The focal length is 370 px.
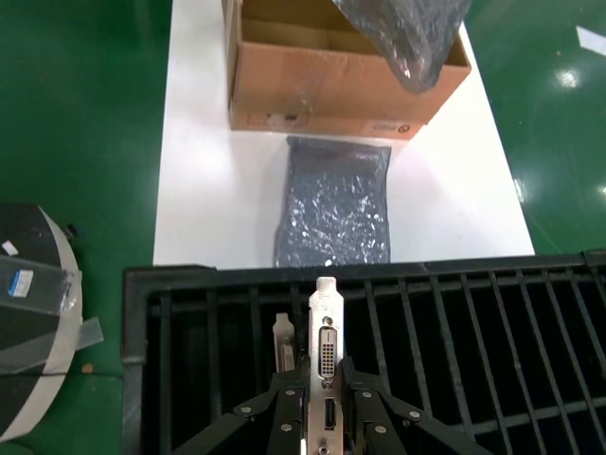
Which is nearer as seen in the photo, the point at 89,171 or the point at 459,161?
the point at 459,161

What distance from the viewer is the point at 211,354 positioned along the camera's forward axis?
0.33 metres

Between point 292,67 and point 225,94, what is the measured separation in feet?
0.56

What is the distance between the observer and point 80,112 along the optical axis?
124.3 cm

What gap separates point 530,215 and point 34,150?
75.81 inches

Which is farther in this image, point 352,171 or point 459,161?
point 459,161

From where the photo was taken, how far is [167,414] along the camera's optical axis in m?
0.30

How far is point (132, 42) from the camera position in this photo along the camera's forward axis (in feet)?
4.60

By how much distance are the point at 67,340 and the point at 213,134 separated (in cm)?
58.7

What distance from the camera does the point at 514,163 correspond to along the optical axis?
5.658 feet

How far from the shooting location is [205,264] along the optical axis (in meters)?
0.48

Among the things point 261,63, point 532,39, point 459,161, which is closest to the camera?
point 261,63

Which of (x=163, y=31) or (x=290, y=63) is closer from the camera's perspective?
(x=290, y=63)

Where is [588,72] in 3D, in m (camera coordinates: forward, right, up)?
(2.147, 1.659, 0.921)

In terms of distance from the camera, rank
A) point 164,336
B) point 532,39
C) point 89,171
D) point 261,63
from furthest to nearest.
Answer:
1. point 532,39
2. point 89,171
3. point 261,63
4. point 164,336

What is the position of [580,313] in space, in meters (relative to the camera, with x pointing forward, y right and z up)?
(0.443, 0.333, -0.101)

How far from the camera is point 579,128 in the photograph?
1944 millimetres

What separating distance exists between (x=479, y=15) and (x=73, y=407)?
8.447 ft

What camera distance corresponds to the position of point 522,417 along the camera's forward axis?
0.38 metres

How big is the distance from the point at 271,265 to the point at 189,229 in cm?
11.8

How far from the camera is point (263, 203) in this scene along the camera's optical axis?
532 millimetres

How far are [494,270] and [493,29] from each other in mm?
2204

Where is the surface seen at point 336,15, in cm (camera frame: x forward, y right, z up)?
(65.9, 5.7, 38.3)
